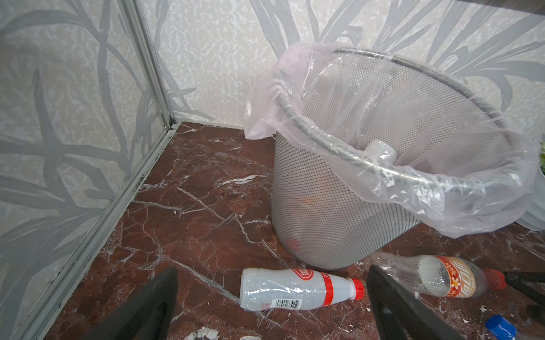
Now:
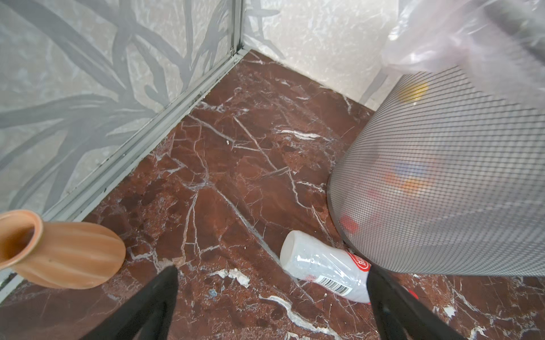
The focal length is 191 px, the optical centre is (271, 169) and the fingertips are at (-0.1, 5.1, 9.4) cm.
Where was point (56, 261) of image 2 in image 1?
out of view
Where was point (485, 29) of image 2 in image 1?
[278, 112]
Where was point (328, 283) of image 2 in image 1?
[282, 303]
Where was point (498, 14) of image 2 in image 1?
[279, 103]
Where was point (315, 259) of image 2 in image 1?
[262, 288]
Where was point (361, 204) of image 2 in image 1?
[294, 224]
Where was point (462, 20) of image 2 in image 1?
[269, 107]
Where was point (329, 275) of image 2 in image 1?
[279, 296]
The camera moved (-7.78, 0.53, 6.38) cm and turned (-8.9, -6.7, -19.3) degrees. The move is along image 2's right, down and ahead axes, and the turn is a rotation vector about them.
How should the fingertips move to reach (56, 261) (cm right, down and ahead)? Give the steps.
In image 1: out of view, so can't triangulate
Depth by eye ~ 15.6 cm
Right of the camera ~ -17.6 cm
Down from the camera ~ 7.1 cm
From the fingertips = (right, down, depth) - fingertips = (-17.6, 7.1, 15.6) - (-0.1, 5.1, 9.4) = (-17.5, 2.0, 6.2) cm
Between the fingers? no
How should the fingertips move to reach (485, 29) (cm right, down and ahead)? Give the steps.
In image 1: (278, 112)
Lens distortion: small
Corrected for the turn = (278, 112) rotated by (8.9, 6.7, 19.3) degrees = (327, 87)
Parallax in x = 327 - 485 = -158 px
Pixels from centre = 327 - 271 = 56 px
Depth = (focal length * move right - pixels from centre * move ahead) / parallax = (191 * (-7.78) - 56 * 6.38) / (-158) = (-1485.98 - 357.28) / (-158) = -1843.26 / (-158) = 11.7 cm
Right of the camera ~ 13.1 cm
Down from the camera ~ -8.1 cm
From the fingertips = (right, down, depth) - fingertips = (13.1, -8.1, 11.7) - (-0.1, 5.1, 9.4) = (13.2, -13.2, 2.3) cm
Between the fingers? no
